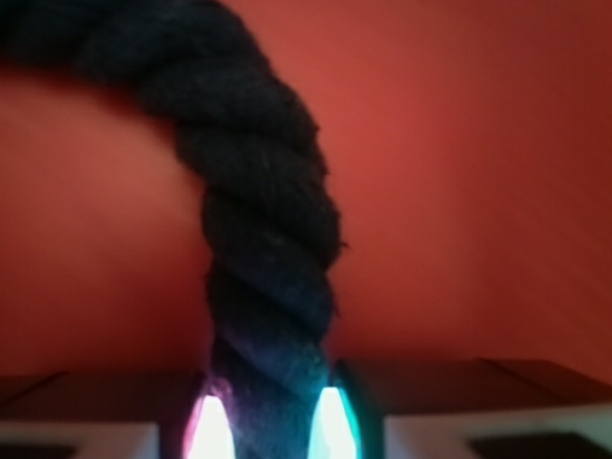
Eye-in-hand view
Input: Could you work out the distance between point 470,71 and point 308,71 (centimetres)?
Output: ~3.4 centimetres
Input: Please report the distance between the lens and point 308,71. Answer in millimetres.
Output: ~78 millimetres
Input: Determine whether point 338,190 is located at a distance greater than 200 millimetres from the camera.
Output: Nope
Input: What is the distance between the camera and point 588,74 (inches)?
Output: ~3.7 inches
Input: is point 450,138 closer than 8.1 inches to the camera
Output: Yep
